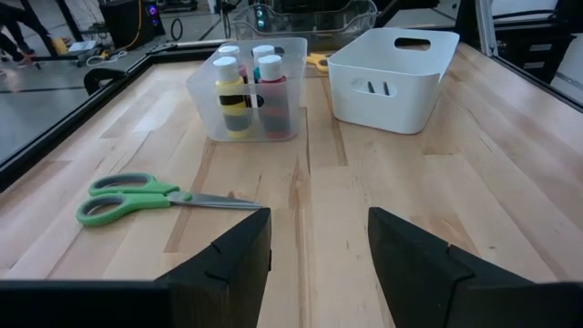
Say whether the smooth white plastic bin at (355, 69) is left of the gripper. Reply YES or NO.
NO

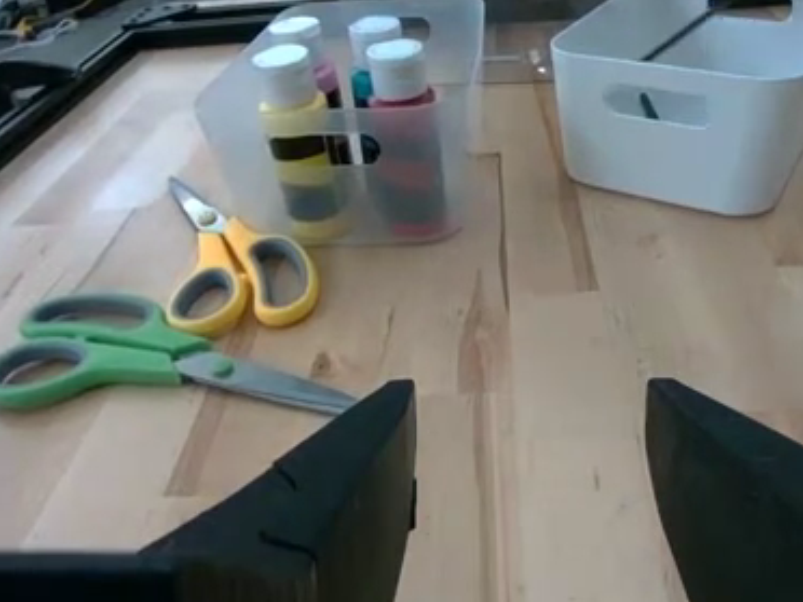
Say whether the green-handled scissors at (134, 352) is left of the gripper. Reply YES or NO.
YES

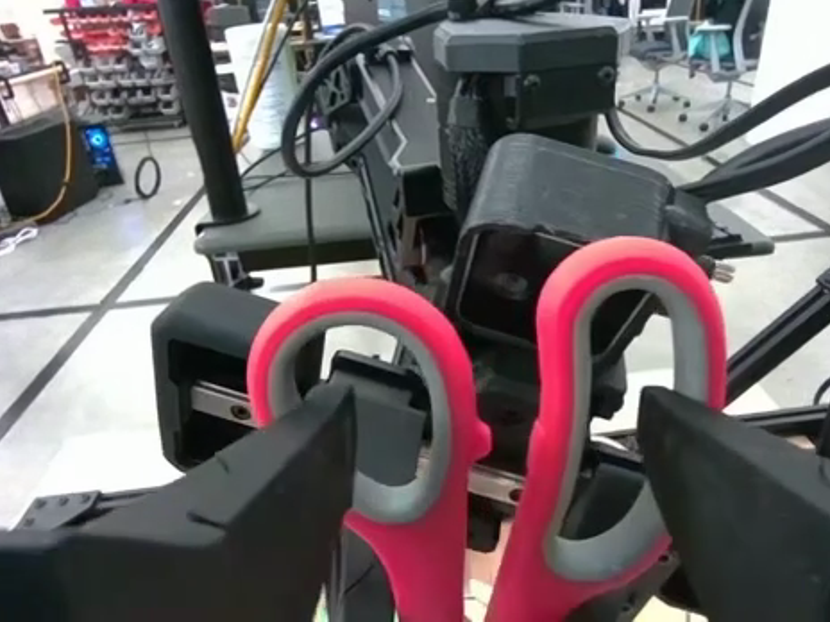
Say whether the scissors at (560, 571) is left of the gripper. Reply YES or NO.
NO

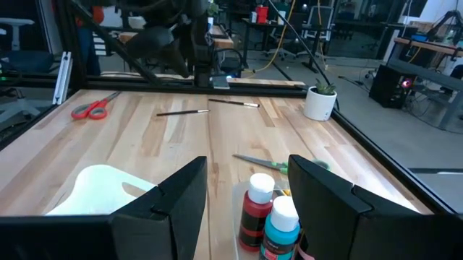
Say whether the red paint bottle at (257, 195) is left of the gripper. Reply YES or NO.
NO

